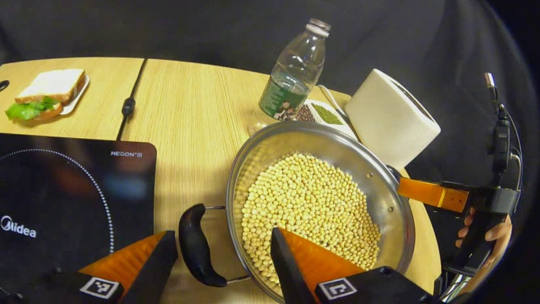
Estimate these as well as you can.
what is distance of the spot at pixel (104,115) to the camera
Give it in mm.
239 mm
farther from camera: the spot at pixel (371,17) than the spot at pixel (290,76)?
yep
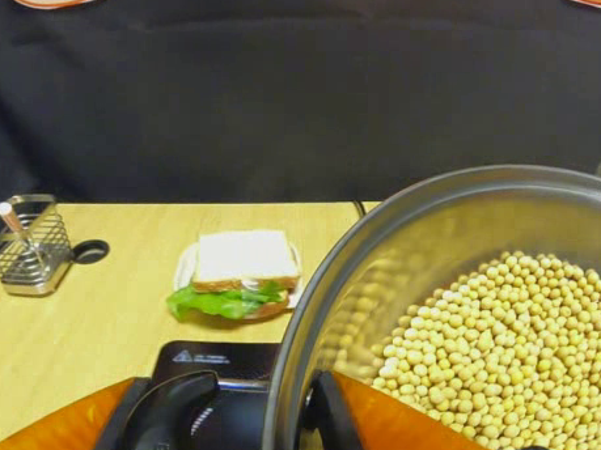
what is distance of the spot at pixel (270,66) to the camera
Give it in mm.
509 mm
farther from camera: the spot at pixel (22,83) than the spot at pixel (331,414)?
yep
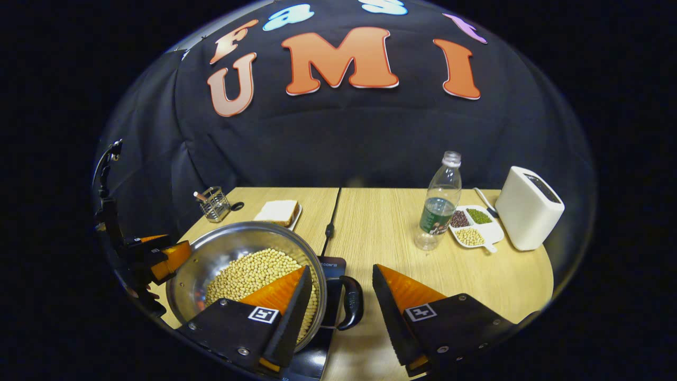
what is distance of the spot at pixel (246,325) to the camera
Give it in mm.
57 mm
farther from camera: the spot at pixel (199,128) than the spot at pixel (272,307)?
yep
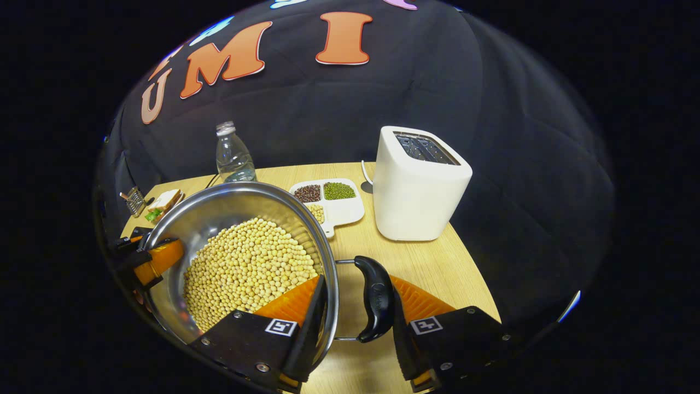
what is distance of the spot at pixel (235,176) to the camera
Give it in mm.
203 mm
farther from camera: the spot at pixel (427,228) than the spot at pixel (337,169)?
nope
